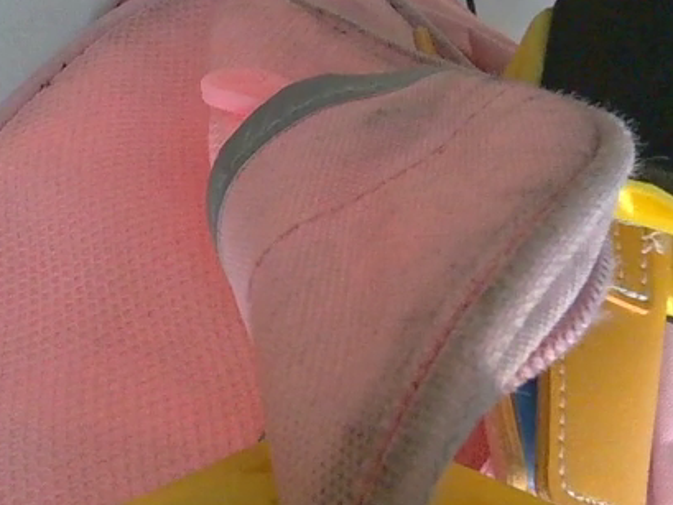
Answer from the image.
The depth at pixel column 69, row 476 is 14 cm.
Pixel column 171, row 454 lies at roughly 14 cm from the camera.
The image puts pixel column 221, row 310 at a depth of 15 cm.
